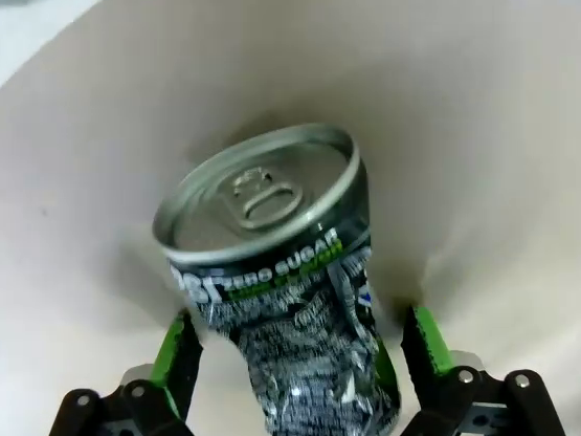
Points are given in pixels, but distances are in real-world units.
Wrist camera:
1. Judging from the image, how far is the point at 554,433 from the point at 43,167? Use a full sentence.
The distance separating the point at 554,433 and the point at 43,167 is roughly 16.2 centimeters.
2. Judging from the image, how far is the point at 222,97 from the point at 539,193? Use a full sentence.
The distance separating the point at 222,97 and the point at 539,193 is roughly 10.6 centimeters.
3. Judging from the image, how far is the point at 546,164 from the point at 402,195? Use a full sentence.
The distance separating the point at 546,164 and the point at 402,195 is roughly 5.2 centimeters.
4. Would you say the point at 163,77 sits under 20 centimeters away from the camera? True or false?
true
